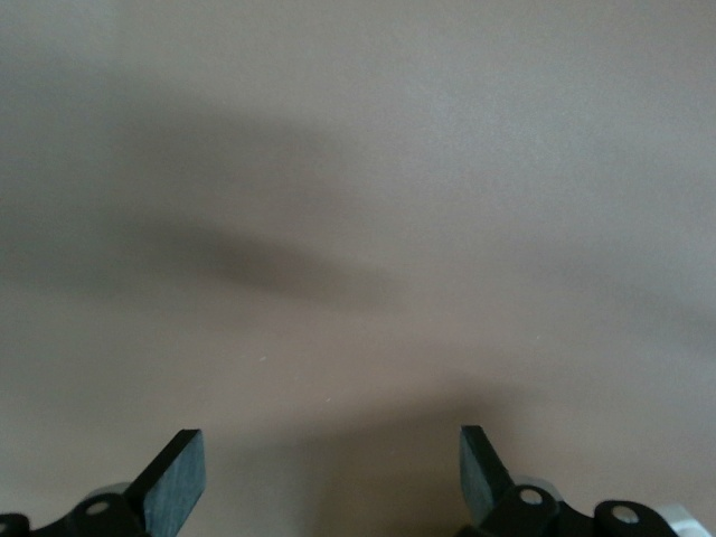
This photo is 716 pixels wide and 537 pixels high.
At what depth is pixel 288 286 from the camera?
321mm

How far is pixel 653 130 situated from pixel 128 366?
424 millimetres

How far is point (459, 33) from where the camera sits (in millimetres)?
272

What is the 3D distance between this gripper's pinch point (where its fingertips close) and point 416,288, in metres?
0.179

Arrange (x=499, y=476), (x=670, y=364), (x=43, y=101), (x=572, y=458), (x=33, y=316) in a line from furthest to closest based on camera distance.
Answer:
1. (x=572, y=458)
2. (x=670, y=364)
3. (x=33, y=316)
4. (x=43, y=101)
5. (x=499, y=476)

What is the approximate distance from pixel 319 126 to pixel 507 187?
137 mm

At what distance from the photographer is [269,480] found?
381 millimetres

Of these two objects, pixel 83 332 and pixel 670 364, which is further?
pixel 670 364

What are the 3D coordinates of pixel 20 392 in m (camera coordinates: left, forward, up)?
(0.267, 0.337, -0.093)

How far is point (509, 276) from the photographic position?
0.329 metres

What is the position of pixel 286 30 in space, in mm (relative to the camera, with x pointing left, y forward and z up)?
(46, 266, 150)

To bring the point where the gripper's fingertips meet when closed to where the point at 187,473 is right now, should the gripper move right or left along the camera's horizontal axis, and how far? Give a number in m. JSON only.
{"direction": "left", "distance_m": 0.045}

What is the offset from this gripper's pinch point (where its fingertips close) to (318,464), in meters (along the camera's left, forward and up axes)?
(0.027, 0.214, -0.105)

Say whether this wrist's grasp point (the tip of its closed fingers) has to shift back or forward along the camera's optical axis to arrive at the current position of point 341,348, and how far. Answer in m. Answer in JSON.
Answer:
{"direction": "forward", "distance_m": 0.177}

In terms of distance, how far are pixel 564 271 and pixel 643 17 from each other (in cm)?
17.3

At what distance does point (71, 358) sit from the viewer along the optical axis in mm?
330

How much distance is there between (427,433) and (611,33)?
32.6 cm

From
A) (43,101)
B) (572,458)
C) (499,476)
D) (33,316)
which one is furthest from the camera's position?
(572,458)

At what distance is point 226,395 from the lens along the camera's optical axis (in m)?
0.349

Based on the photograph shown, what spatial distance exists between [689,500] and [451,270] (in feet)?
1.140

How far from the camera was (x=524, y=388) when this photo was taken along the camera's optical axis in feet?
1.193

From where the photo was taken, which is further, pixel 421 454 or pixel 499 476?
pixel 421 454

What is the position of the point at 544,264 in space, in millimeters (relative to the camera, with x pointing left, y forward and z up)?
(-139, 328, 7)

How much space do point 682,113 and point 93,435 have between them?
509 mm

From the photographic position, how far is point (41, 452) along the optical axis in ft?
1.170

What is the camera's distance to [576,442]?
0.386m
